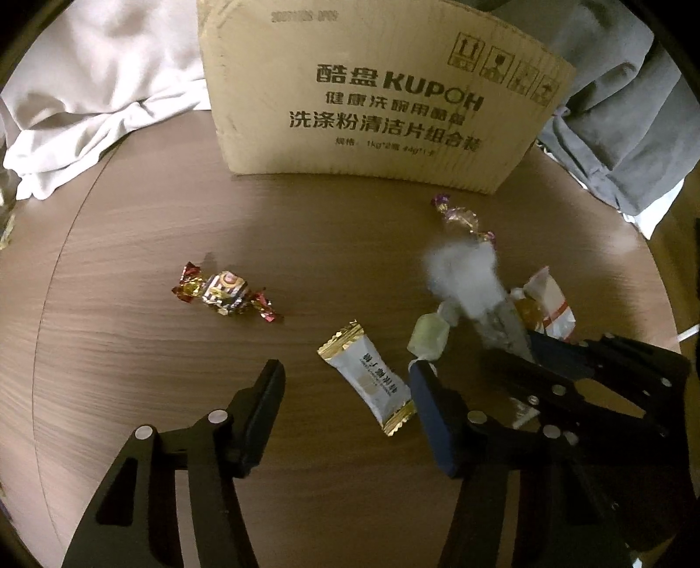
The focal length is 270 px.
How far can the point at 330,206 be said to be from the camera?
179 millimetres

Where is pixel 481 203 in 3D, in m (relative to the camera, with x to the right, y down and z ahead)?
(0.116, -0.081, 0.203)

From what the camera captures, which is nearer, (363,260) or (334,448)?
(334,448)

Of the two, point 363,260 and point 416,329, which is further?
point 363,260

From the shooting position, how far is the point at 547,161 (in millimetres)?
280

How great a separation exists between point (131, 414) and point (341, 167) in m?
0.218

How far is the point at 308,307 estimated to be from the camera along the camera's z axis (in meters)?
0.148

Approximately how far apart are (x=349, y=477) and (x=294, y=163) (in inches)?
7.97

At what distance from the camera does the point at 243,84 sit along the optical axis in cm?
11.0

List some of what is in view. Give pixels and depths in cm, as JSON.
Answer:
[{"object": "small white gold-ended sachet", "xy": [372, 380], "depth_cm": 12.7}]

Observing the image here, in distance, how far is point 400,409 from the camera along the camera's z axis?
0.124 m

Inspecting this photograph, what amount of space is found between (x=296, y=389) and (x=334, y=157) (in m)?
0.154

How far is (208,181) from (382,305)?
16.4 cm

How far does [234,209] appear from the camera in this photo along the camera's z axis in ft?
0.557

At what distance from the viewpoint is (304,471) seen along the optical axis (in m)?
0.113

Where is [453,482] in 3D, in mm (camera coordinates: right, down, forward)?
(59, 105, 116)

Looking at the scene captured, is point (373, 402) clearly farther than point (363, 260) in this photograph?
No

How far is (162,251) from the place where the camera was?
15.1 cm
